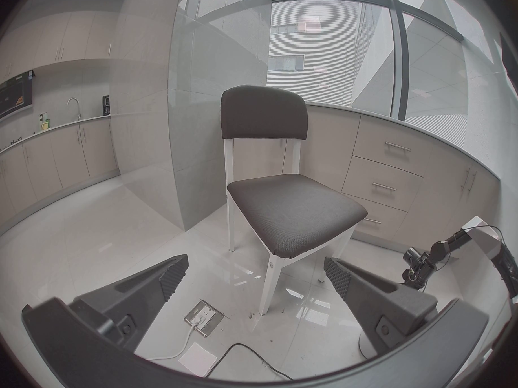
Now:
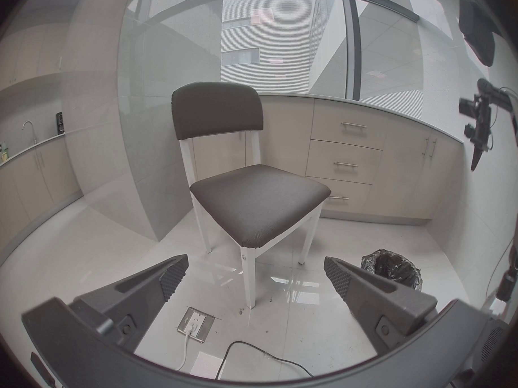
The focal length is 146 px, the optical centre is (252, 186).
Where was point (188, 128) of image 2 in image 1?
[234, 128]
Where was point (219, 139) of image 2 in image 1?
[260, 142]
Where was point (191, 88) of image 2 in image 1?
[241, 90]
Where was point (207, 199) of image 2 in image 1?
[243, 200]
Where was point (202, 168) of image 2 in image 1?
[240, 169]
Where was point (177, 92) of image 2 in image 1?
[227, 92]
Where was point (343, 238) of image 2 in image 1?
[367, 263]
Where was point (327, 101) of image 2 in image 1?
[373, 118]
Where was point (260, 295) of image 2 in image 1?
[273, 304]
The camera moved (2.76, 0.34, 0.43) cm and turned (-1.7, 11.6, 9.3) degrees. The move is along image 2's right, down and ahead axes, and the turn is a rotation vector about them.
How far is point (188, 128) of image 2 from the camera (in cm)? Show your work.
Same point in image 1: (234, 128)
Lens distortion: too large to triangulate
Depth ≈ 44.0 cm
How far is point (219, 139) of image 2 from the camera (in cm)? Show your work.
Same point in image 1: (260, 142)
Lens distortion: small
Corrected for the turn = (260, 142) rotated by (1.7, -11.6, -9.3) degrees = (223, 138)
Disparity in x = 223 - 219 = 4 px, too small to triangulate
Depth ≈ 88.5 cm
